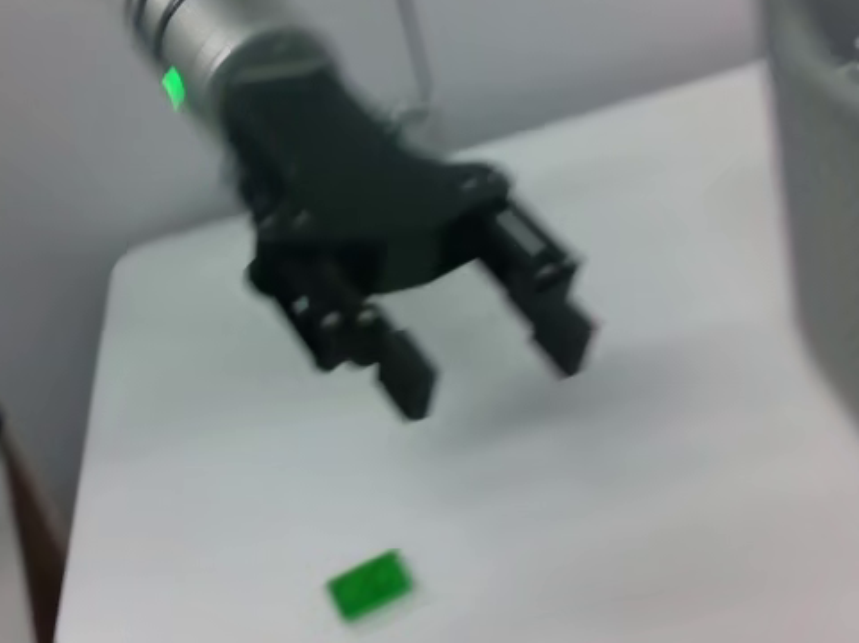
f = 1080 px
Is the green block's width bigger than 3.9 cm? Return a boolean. False
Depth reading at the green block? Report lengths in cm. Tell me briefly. Somewhere near 41.2 cm.
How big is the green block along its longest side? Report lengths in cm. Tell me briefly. Maybe 3.2 cm.
